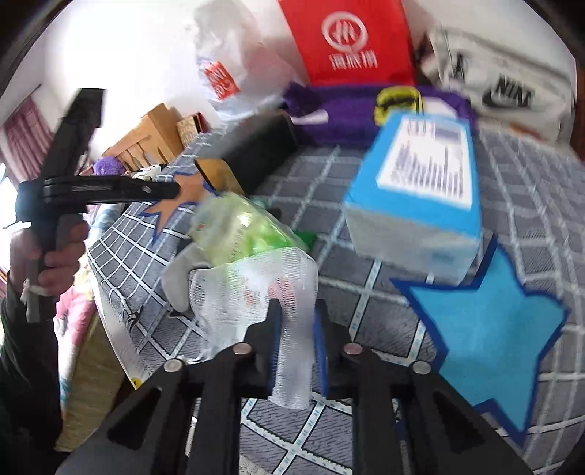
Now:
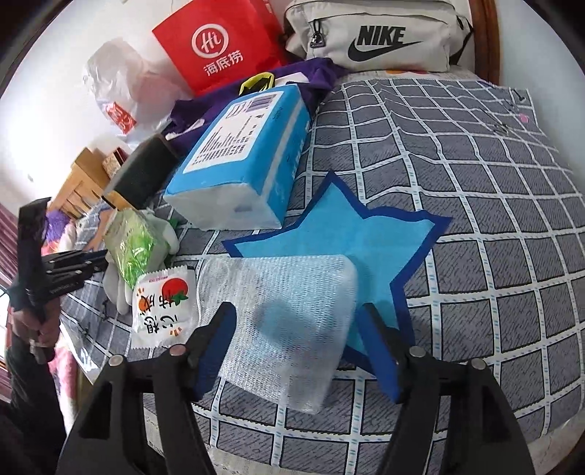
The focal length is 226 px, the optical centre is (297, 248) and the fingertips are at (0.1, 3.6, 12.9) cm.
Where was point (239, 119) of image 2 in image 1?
[431, 144]
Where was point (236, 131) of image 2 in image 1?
[438, 159]
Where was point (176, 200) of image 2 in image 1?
[360, 218]
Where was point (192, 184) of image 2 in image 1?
[394, 208]
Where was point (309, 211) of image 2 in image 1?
[483, 274]
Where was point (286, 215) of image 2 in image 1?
[467, 272]
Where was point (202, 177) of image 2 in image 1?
[411, 205]
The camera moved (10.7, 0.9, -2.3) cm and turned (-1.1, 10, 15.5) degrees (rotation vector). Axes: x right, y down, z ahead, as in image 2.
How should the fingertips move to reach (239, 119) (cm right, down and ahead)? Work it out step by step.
Match in image 1: (431, 144)
Lens distortion: too large to triangulate
Depth ≈ 17.7 cm
Right of the camera ≈ -5.3 cm
Down from the camera ≈ -11.9 cm
Offset = (right, down, depth) − fingertips = (-5.3, -11.9, 17.7) − (0.1, 3.6, 12.9) = (-5.4, -15.5, 4.8) cm
Between the fingers? no
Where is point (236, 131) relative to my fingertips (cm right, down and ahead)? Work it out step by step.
Match in image 1: (438, 159)
Lens distortion: too large to triangulate
Depth ≈ 16.4 cm
Right of the camera ≈ -5.1 cm
Down from the camera ≈ -9.7 cm
Offset = (right, down, depth) − fingertips = (-5.1, -9.7, 16.4) − (0.1, 3.6, 12.9) = (-5.2, -13.3, 3.5) cm
Between the fingers? no
